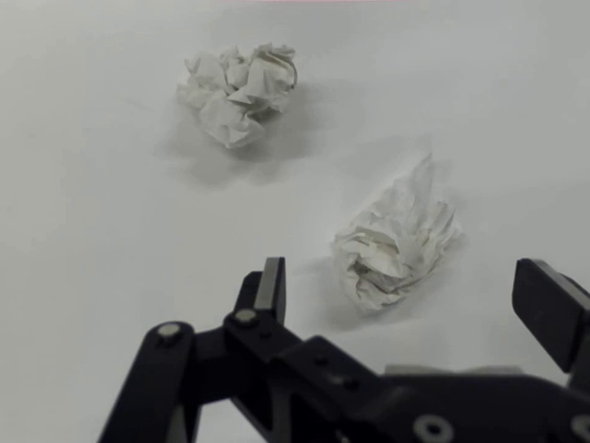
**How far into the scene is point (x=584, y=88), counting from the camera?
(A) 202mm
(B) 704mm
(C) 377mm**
A

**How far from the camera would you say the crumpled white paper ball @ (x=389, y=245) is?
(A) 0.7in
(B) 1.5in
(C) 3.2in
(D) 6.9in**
D

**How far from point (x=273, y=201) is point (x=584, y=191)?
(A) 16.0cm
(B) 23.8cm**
A

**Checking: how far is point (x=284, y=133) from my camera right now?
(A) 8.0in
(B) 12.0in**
A

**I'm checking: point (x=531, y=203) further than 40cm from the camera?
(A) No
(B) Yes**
A

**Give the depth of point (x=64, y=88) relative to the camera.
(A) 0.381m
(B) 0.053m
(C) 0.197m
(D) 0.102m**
C

